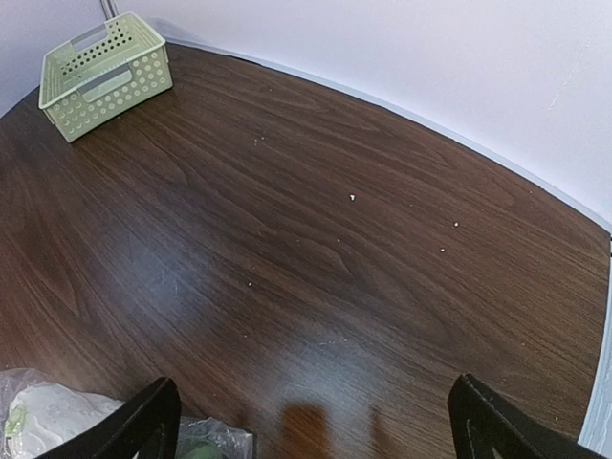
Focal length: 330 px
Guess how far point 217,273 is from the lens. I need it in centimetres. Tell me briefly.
Looking through the camera, point 217,273 is about 28.7 cm away.
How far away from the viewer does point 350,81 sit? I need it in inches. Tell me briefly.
Point 350,81 has a depth from the camera of 17.9 in.
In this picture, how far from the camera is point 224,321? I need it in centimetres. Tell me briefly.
Point 224,321 lies at roughly 26.3 cm from the camera.
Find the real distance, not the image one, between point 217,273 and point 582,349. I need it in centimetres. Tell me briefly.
The direct distance between point 217,273 and point 582,349 works out to 37.8 cm.
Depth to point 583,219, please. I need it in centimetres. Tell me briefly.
From where the picture was taken, point 583,219 is about 32.0 cm away.
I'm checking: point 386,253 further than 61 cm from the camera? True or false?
false
